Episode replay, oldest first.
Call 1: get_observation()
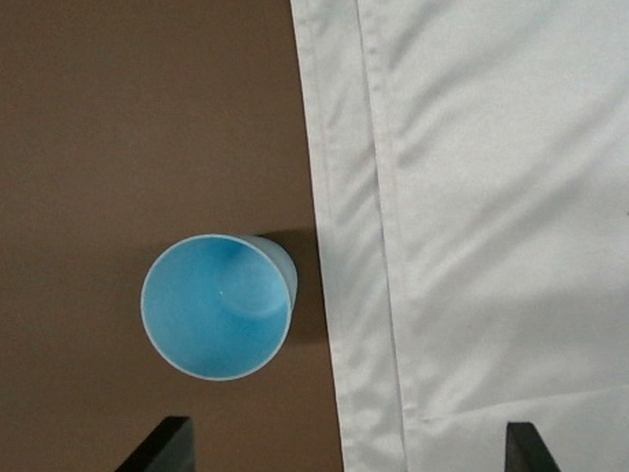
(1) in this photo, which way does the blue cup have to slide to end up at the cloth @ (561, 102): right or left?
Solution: right
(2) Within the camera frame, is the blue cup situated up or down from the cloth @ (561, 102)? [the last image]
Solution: down
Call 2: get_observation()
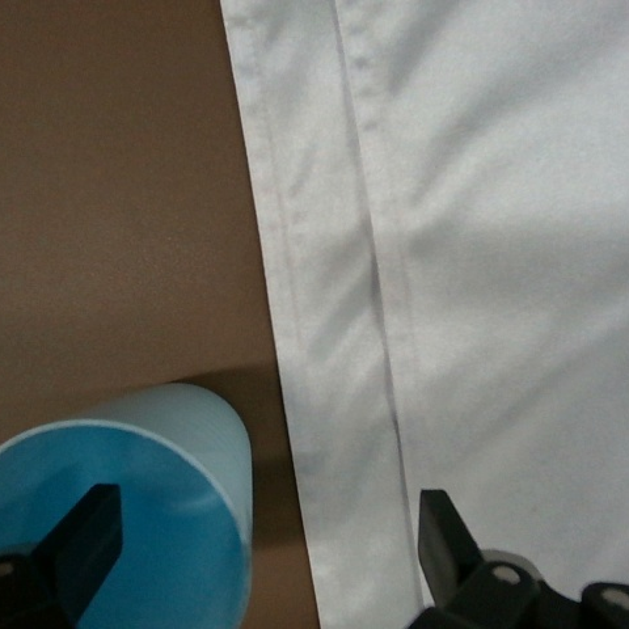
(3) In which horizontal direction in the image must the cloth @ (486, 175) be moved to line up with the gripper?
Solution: left
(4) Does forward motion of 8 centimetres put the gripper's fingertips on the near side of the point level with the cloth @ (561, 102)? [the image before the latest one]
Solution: Yes
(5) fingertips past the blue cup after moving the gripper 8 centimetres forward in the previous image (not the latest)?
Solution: No
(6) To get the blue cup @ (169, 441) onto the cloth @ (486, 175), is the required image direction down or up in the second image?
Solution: up
